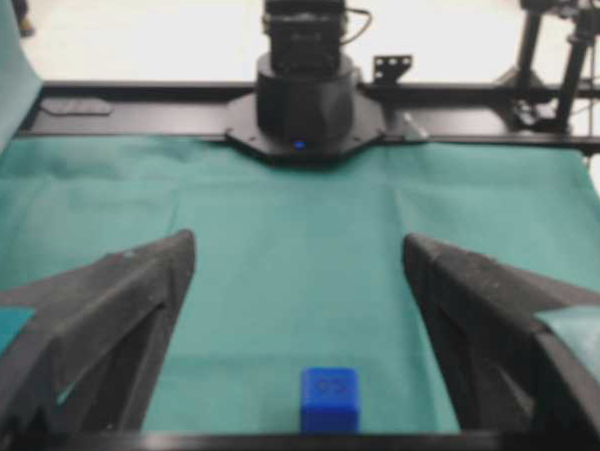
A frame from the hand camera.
Point <147, 104> lies at roughly 86.4 cm from the camera.
Measured point to point, point <147, 104> and point <425, 139> are 38.0 cm apart.
The distance from the camera to point <196, 97> comes out to 88.1 cm.
The range from the camera to point <345, 427> is 41.2 cm.
